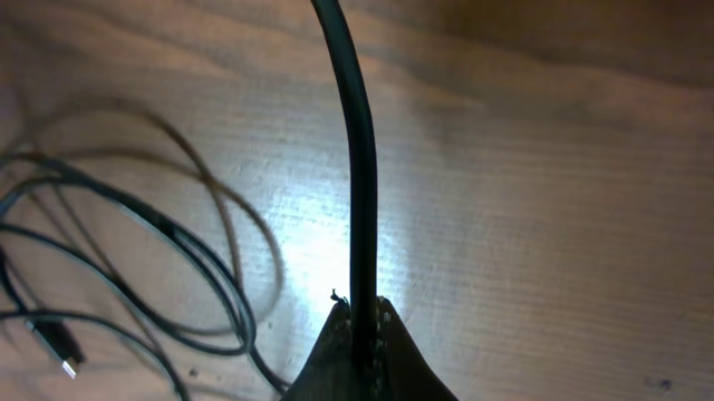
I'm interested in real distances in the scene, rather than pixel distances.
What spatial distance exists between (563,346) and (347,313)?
150 mm

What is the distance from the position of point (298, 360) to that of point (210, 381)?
0.208 ft

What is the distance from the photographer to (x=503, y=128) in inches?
5.75

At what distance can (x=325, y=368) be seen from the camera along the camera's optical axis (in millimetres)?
62

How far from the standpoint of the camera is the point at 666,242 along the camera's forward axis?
0.502ft

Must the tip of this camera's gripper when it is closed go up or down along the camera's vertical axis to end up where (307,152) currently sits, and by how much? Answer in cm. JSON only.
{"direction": "up", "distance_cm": 5.6}

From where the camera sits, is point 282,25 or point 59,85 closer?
point 282,25

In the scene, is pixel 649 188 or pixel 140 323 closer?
pixel 649 188

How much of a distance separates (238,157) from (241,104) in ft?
0.080

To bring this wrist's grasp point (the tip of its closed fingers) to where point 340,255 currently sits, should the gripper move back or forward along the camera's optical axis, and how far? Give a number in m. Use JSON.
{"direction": "forward", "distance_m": 0.083}

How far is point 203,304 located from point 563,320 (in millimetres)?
188

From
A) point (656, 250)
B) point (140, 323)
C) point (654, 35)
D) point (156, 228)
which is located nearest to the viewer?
point (654, 35)

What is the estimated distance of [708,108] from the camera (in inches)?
5.25

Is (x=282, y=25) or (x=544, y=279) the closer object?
(x=282, y=25)

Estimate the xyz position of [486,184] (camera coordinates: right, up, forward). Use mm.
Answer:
(57, 6, 155)

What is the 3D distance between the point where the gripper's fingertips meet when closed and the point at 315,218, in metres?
0.084

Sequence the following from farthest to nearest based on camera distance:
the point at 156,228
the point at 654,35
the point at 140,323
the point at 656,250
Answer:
the point at 140,323
the point at 156,228
the point at 656,250
the point at 654,35

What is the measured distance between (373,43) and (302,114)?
41 mm

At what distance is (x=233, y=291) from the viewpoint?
195 millimetres

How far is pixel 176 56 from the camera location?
0.503ft

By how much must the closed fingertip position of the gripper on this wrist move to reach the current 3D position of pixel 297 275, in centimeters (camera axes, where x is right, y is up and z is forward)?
(-2.9, -0.4, 9.1)

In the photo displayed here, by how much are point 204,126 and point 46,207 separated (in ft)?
0.355

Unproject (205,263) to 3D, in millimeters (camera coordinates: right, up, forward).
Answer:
(-78, -34, 191)

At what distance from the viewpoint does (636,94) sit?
135mm

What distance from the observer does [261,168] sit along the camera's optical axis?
167mm

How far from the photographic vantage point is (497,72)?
5.47 inches

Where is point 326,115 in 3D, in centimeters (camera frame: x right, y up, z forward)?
(-1.2, 3.6, 15.4)
